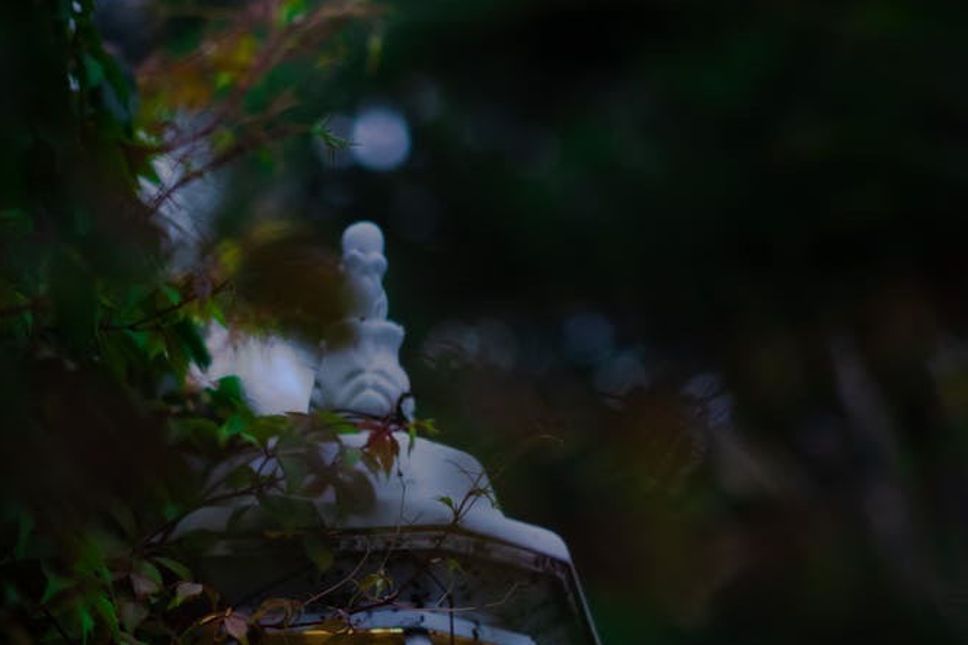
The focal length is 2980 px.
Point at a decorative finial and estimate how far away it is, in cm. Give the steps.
Position in the image: (366, 338)
Opposite edges: (364, 220), (364, 417)
Apparent size = 417 - 220 = 197 px
Physical size ≈ 8.8 cm
Distance from the camera = focal length * physical size / apparent size = 2980 * 8.8 / 197 = 133.1 cm
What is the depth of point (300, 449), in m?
1.27
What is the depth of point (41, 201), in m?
1.10
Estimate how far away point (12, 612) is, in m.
1.25
